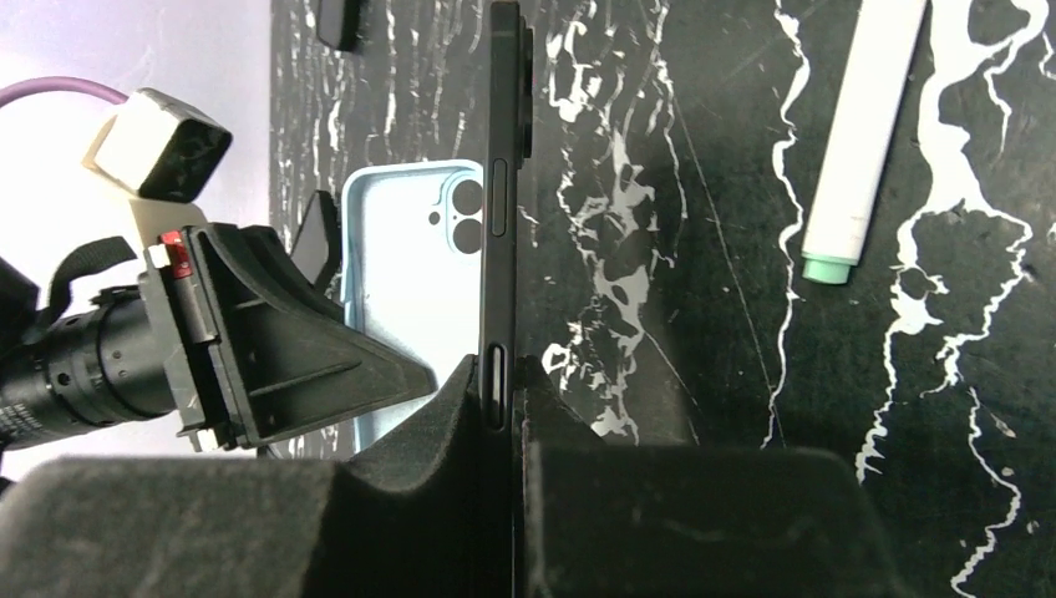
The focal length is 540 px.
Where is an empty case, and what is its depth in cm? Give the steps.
Location: (412, 275)
Opposite edges: (410, 356), (412, 164)
Apparent size = √((412 - 410)² + (356 - 164)²) = 192 px
Real size ≈ 9.0 cm
Distance = focal length · real size / apparent size = 540 · 9.0 / 192 = 25.3 cm
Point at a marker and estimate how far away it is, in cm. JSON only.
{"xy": [861, 138], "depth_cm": 12.7}
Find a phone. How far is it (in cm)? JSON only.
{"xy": [504, 187], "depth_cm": 11.6}
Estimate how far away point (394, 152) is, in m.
0.362
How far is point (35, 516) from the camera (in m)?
0.032
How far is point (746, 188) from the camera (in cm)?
15.9
